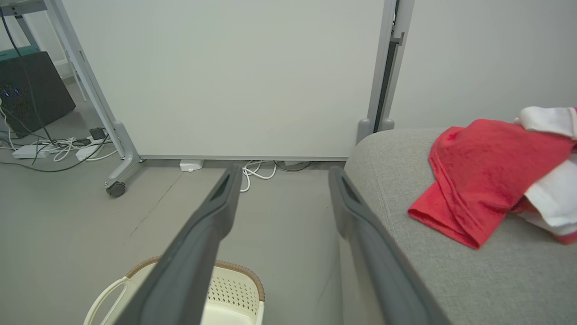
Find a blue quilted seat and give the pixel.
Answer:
Can't see any blue quilted seat.
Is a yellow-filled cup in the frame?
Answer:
No.
